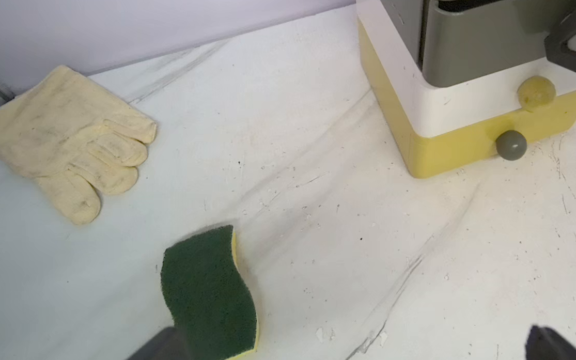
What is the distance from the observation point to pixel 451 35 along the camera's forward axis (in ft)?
0.672

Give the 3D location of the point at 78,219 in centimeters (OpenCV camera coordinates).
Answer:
(-21.7, 3.7, 43.5)

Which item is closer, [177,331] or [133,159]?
[177,331]

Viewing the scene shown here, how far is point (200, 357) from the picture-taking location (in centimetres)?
31.9

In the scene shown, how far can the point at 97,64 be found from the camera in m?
0.597

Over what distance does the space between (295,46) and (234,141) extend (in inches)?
6.57

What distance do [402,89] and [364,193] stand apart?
0.383 ft

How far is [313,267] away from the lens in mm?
349

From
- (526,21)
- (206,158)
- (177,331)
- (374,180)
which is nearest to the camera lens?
(177,331)

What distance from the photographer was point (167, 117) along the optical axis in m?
0.492

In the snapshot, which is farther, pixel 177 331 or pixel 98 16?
pixel 98 16

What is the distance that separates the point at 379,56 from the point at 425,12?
14.0cm

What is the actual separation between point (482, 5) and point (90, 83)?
1.736 ft

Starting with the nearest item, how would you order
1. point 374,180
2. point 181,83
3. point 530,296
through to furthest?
point 530,296 → point 374,180 → point 181,83

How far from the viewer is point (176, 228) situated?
1.344ft

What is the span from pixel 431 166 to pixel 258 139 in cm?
21.1

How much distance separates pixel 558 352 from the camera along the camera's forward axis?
0.243 feet

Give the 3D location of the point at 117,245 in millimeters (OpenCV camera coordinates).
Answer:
(-171, 62, 418)

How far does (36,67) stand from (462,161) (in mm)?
618

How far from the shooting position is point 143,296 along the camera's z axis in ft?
1.252

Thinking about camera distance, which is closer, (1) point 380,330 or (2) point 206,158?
(1) point 380,330

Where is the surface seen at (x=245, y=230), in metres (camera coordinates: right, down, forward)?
(-0.040, 0.047, 0.387)

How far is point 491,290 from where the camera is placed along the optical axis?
293 millimetres
